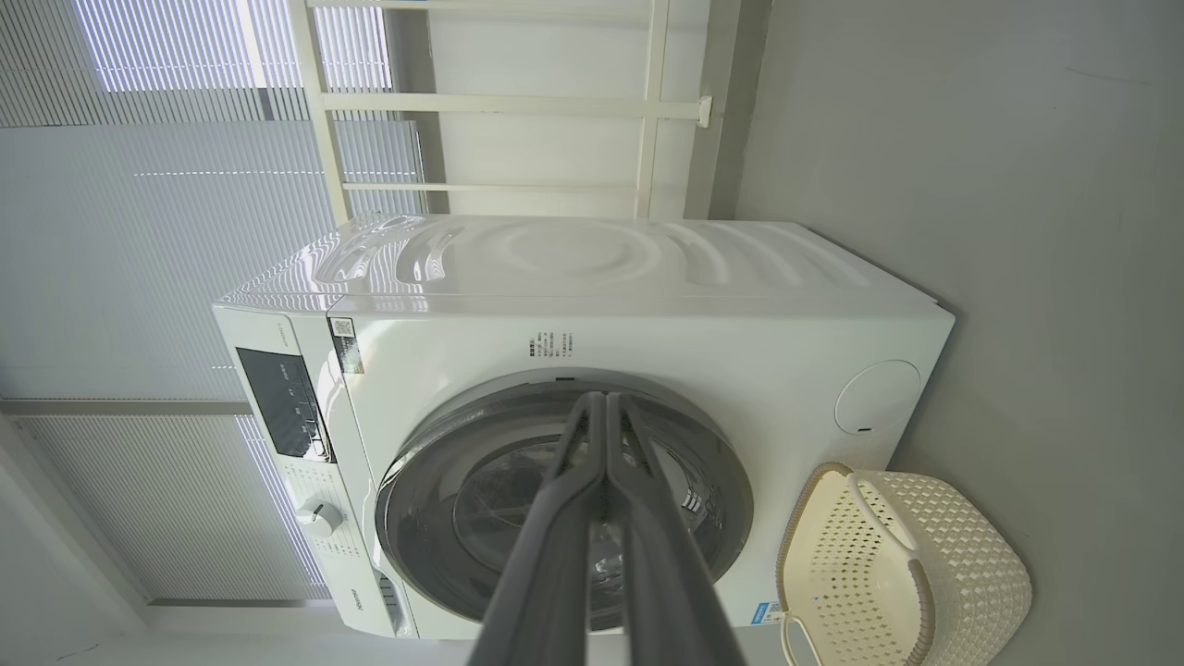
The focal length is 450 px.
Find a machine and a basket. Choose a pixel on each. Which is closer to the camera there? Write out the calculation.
Machine: pixel (648, 315), depth ≈ 44.5 cm
Basket: pixel (972, 573), depth ≈ 38.2 cm
Comparison: 38.2 < 44.5
Answer: basket
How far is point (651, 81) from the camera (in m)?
1.028
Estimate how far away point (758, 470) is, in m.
0.556
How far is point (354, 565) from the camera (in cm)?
61.6
